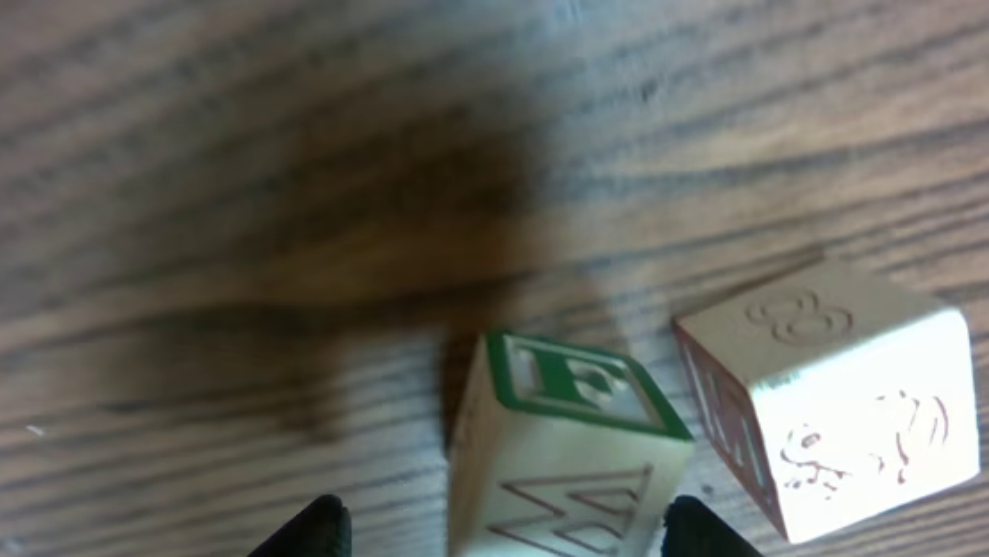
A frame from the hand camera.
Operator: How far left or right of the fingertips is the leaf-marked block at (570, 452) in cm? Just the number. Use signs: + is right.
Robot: +1.1
